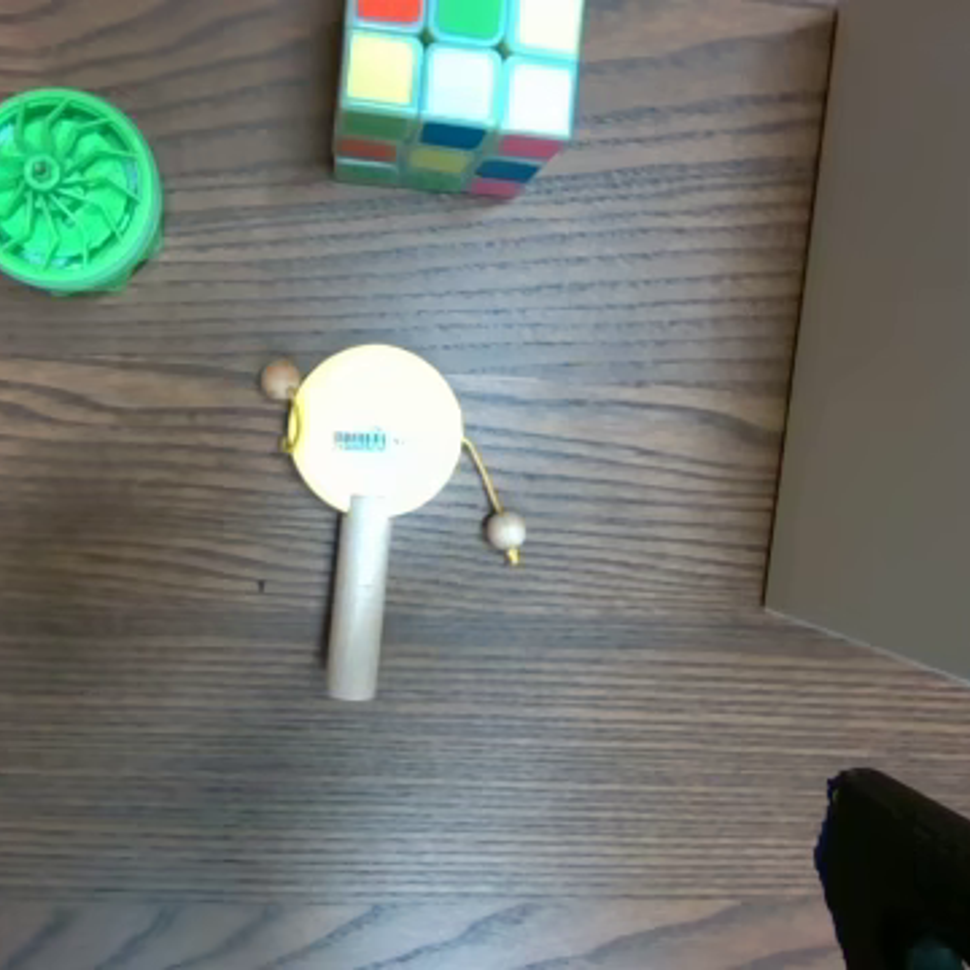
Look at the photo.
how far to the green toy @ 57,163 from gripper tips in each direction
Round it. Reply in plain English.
3 inches left, 2 inches up and 7 inches forward, gripper frame.
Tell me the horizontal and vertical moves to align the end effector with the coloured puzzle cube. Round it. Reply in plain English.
Shift it 1 inch right and 3 inches up.
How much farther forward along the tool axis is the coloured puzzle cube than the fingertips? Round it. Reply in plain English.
About 6 inches along the axis.
